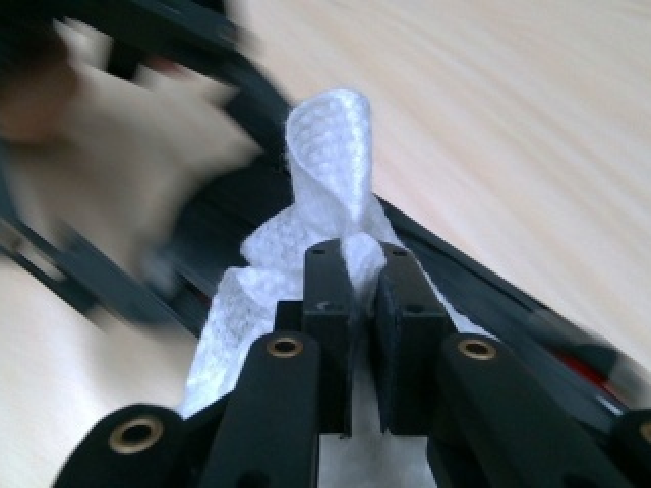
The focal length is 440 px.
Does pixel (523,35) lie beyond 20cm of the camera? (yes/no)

yes

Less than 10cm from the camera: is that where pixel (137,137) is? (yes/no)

no

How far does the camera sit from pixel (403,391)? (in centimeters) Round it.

~7cm

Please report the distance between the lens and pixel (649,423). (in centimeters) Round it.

~6cm

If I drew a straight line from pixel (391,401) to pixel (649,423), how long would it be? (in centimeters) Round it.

~3cm

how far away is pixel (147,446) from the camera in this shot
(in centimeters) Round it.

~5cm

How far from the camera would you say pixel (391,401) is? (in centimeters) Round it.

~7cm

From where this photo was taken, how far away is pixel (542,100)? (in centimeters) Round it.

~22cm

